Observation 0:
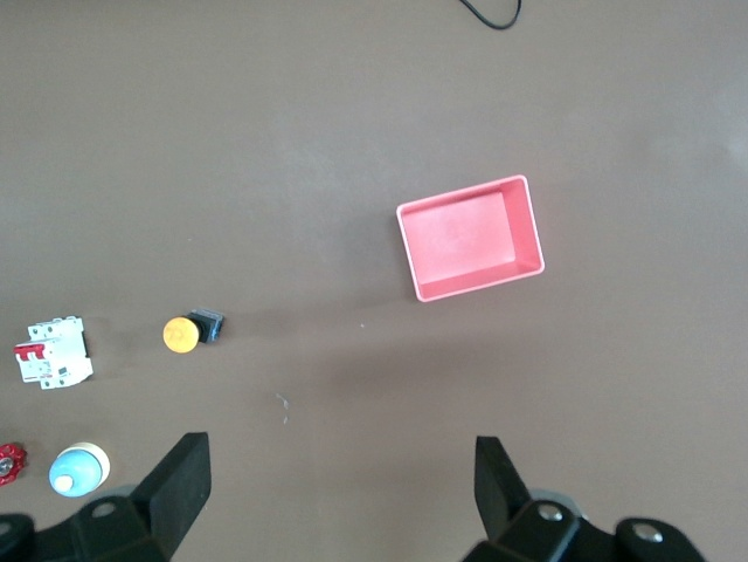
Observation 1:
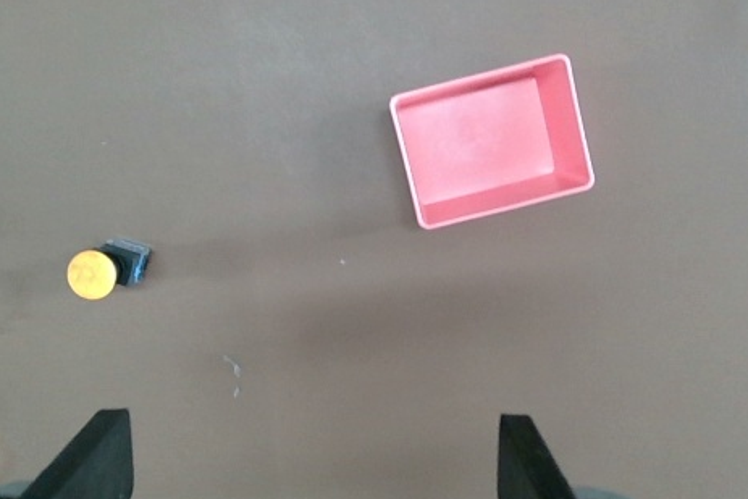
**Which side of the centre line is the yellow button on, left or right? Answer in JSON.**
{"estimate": "left"}

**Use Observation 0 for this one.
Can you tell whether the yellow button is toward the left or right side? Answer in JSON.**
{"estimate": "left"}

